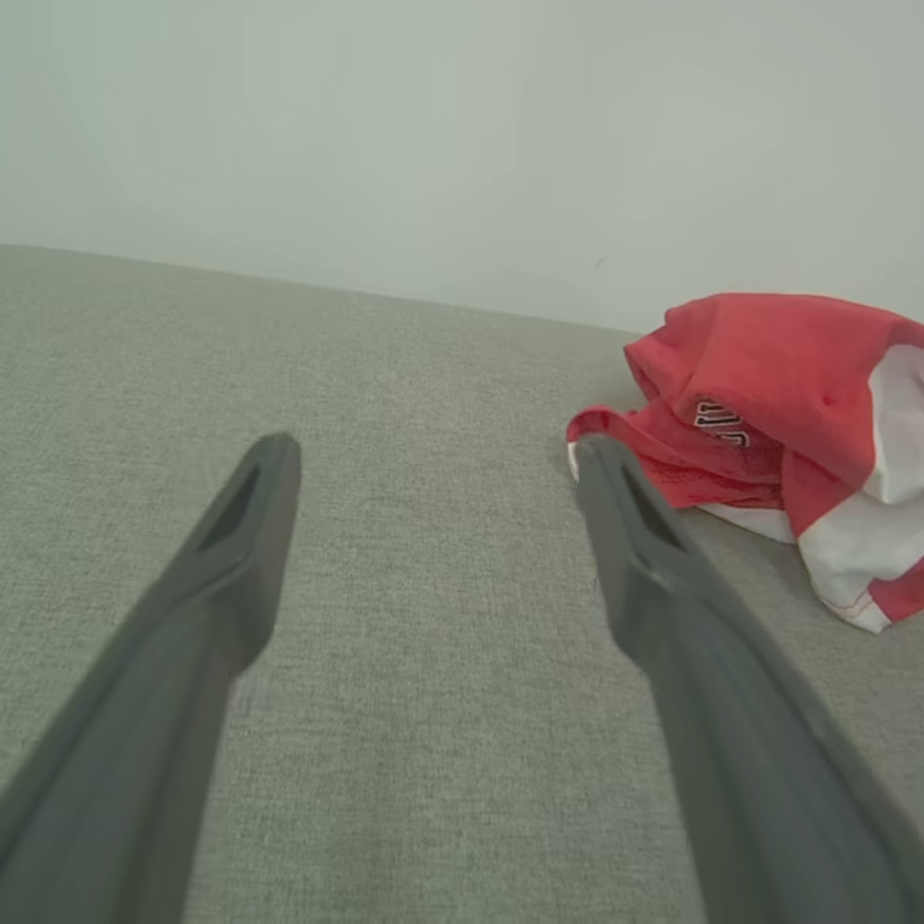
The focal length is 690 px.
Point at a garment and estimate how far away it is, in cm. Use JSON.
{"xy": [818, 430], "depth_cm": 24.5}
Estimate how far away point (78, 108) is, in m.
0.575
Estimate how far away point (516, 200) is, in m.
0.632
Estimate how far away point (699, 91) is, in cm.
59.1
